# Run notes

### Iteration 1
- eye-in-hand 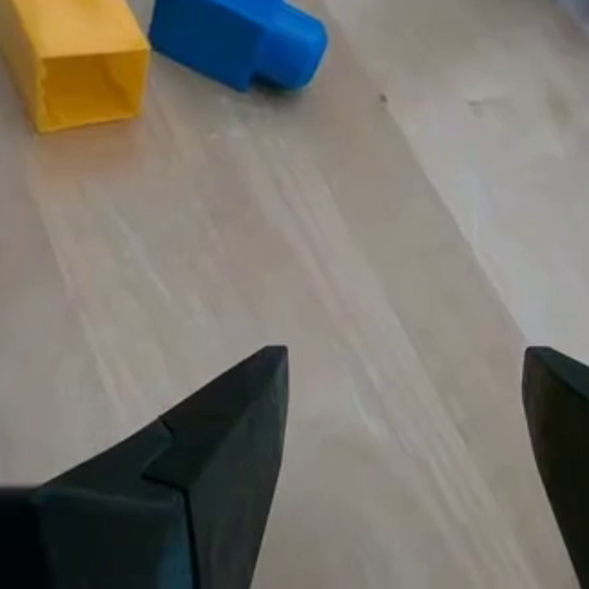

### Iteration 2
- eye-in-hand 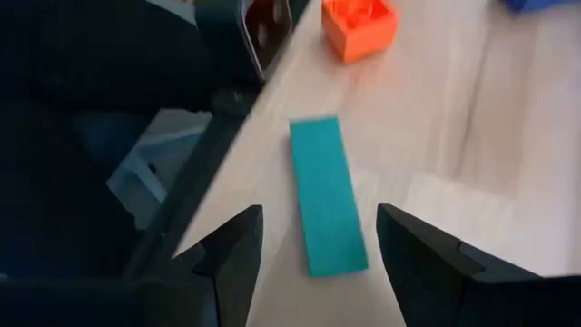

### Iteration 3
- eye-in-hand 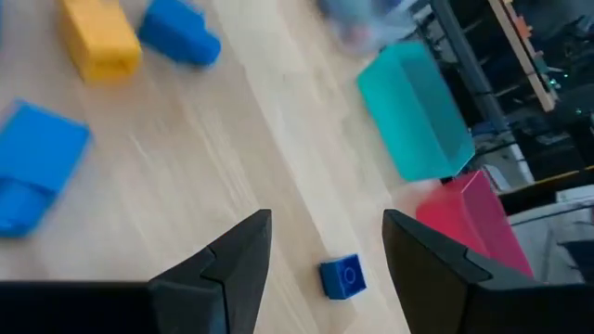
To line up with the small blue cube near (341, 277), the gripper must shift right.
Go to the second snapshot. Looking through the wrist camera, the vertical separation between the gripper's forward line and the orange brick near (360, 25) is 7 centimetres up.
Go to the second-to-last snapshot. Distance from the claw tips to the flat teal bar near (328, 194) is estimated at 2 centimetres.
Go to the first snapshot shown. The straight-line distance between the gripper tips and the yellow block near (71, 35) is 13 centimetres.
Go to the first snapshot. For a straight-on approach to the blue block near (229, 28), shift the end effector 5 centimetres left and 6 centimetres up.
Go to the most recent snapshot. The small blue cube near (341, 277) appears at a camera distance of 25 centimetres.
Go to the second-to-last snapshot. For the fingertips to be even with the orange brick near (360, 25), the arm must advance 8 centimetres.
